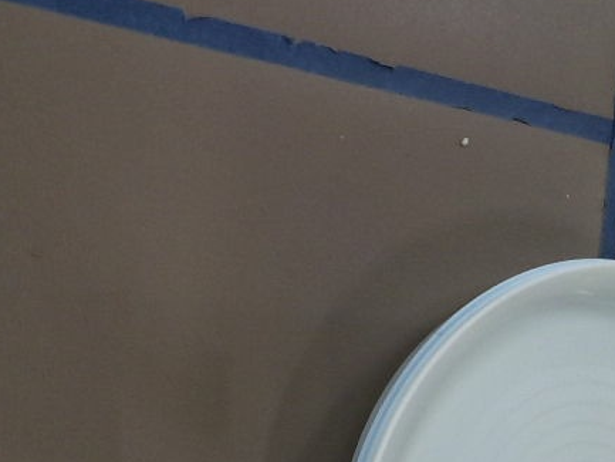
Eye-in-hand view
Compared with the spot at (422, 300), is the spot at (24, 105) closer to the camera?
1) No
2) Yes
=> 2
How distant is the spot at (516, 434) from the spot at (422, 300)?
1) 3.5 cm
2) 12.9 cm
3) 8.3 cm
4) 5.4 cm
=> 4
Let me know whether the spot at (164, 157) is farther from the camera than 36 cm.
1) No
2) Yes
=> 1
